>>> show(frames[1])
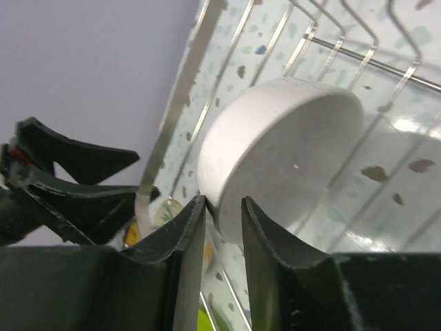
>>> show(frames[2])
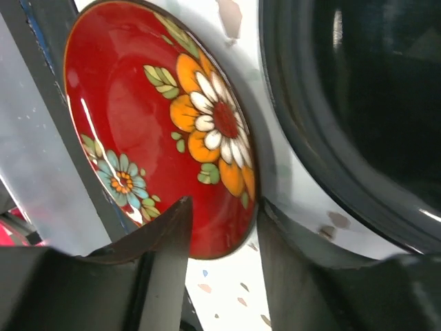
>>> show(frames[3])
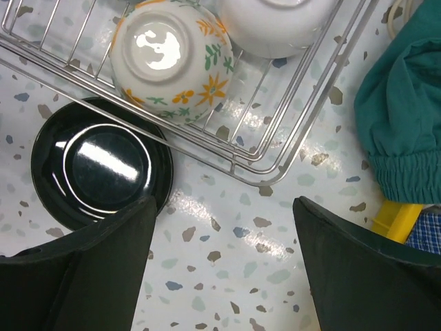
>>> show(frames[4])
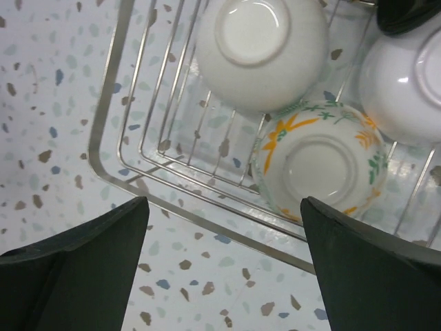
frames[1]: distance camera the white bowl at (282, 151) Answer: From the lens, the white bowl at (282, 151) is about 0.185 m away.
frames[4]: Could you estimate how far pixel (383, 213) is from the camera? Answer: Pixel (383, 213) is at a depth of 0.268 m.
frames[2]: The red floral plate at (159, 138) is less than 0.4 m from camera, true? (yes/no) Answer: Yes.
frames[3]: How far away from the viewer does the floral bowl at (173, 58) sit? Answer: From the lens, the floral bowl at (173, 58) is about 0.216 m away.
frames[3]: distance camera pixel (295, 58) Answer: From the lens, pixel (295, 58) is about 0.290 m away.
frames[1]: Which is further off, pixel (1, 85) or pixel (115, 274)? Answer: Comparing pixel (1, 85) with pixel (115, 274), the object at greater depth is pixel (1, 85).
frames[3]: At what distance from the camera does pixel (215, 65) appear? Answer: Relative to the camera, pixel (215, 65) sits at a depth of 0.230 m.
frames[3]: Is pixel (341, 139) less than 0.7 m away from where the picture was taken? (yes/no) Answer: Yes.
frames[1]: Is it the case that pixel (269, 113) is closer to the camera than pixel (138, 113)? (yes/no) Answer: Yes.
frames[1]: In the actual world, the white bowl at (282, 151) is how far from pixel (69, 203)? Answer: The vector from the white bowl at (282, 151) to pixel (69, 203) has a length of 0.183 m.
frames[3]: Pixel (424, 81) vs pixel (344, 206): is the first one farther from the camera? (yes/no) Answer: No.
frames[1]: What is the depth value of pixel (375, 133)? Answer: Looking through the camera, pixel (375, 133) is about 0.197 m away.
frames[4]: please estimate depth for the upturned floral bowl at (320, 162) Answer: The z-distance from the camera to the upturned floral bowl at (320, 162) is 0.206 m.
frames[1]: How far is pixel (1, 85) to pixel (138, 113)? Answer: Straight-line distance, pixel (1, 85) to pixel (138, 113): 0.222 m.
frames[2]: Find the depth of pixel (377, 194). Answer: Measured from the camera, pixel (377, 194) is 0.091 m away.
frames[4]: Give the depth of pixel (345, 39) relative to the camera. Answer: Measured from the camera, pixel (345, 39) is 0.263 m away.
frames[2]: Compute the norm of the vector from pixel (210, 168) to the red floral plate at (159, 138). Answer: The distance separating pixel (210, 168) and the red floral plate at (159, 138) is roughly 0.041 m.
